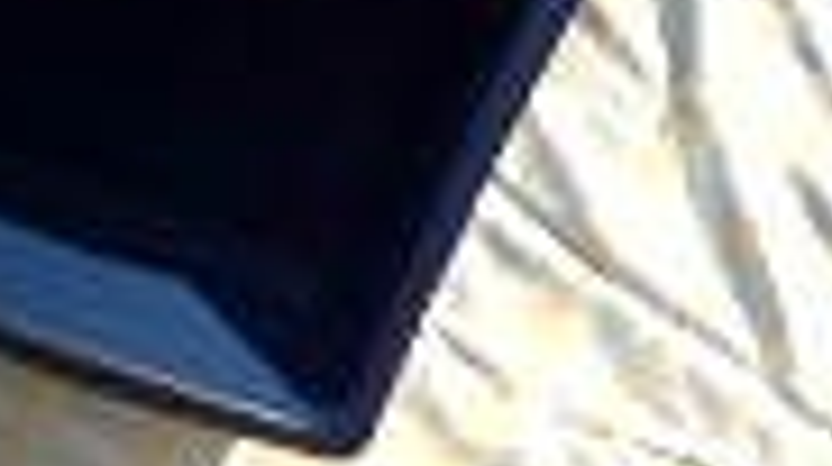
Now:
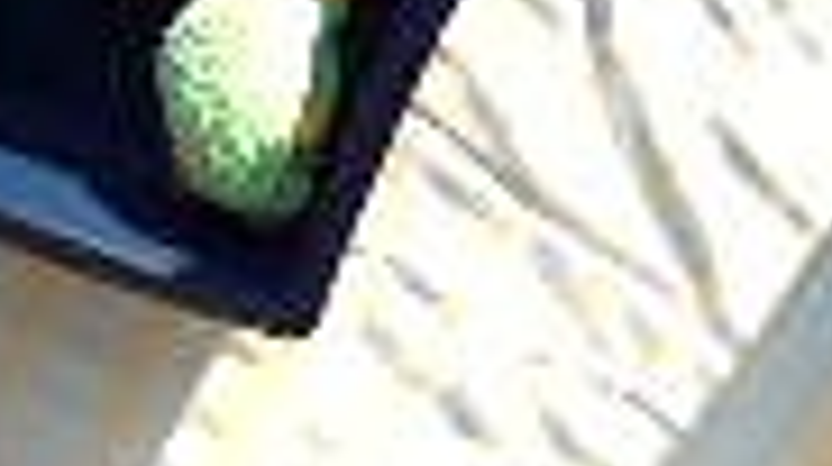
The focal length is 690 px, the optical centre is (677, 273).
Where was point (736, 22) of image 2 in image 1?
[826, 66]
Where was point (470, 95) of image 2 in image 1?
[542, 156]
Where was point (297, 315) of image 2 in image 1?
[346, 438]
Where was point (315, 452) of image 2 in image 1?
out of view
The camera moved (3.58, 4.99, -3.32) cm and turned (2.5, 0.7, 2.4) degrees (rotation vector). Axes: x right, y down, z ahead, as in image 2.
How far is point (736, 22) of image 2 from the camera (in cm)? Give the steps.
In image 1: (826, 66)
Lens distortion: too large to triangulate
Depth ≈ 37.8 cm
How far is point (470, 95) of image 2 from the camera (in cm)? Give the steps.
In image 1: (542, 156)
Lens distortion: small
Corrected for the turn = (542, 156) rotated by (-2.5, -0.7, -2.4) degrees = (530, 192)
Disparity in y = 192 - 95 = 97 px
Pixels from centre = 192 - 273 = -81 px
Depth = (focal length × move down - pixels from centre × move ahead) / disparity = (690 × 4.99 - (-81) × (-3.32)) / 97 = (3443.1 - 268.92) / 97 = 3174.18 / 97 = 32.7 cm
